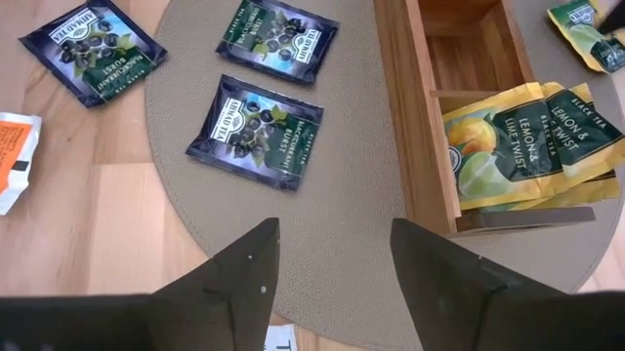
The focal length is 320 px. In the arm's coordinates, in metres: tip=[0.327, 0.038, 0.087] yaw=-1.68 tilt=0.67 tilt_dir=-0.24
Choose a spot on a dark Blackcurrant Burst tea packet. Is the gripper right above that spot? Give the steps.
Dark Blackcurrant Burst tea packet: pixel (255, 141)
Where the gripper would land: (312, 251)
Gap right in the image: about -0.040 m
Gap up in the image: about 0.070 m
Image right, in the arm's axes = (cos(yaw), sin(yaw)) = (cos(-1.68), sin(-1.68)) = (-0.109, -0.994)
Image up, in the arm's axes = (-sin(yaw), cos(yaw)) = (0.994, -0.109)
Move = gap right * image right + gap up * image up = -0.040 * (-0.109, -0.994) + 0.070 * (0.994, -0.109) = (0.074, 0.032) m
New position = tip + move = (0.327, 0.038) + (0.074, 0.032) = (0.401, 0.070) m
Length of the move = sqrt(0.074^2 + 0.032^2) = 0.081 m
Lined up (within 0.02 m)? 0.081 >= 0.02, so no
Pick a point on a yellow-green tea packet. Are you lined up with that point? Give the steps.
Yellow-green tea packet: pixel (506, 165)
Where the gripper would land: (312, 251)
Gap right in the image: about 0.107 m
Gap up in the image: about 0.045 m
Image right, in the arm's axes = (cos(yaw), sin(yaw)) = (cos(-1.68), sin(-1.68)) = (-0.109, -0.994)
Image up, in the arm's axes = (-sin(yaw), cos(yaw)) = (0.994, -0.109)
Move = gap right * image right + gap up * image up = 0.107 * (-0.109, -0.994) + 0.045 * (0.994, -0.109) = (0.033, -0.111) m
New position = tip + move = (0.327, 0.038) + (0.033, -0.111) = (0.360, -0.073) m
Length of the move = sqrt(0.033^2 + (-0.111)^2) = 0.116 m
Lined up (within 0.02 m)? 0.116 >= 0.02, so no
